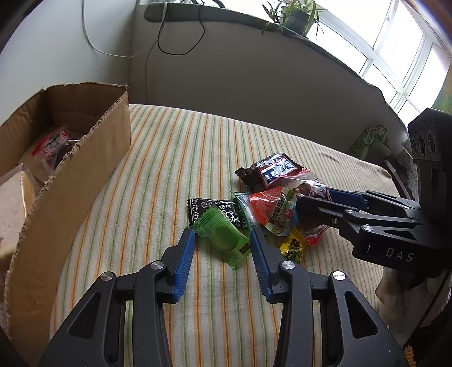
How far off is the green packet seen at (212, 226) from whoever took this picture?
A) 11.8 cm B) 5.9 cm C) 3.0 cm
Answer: A
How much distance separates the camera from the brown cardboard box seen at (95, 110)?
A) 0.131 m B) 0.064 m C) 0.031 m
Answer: A
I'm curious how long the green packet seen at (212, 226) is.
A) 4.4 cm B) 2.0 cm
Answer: A
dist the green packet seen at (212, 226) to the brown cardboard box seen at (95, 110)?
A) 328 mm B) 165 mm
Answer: B
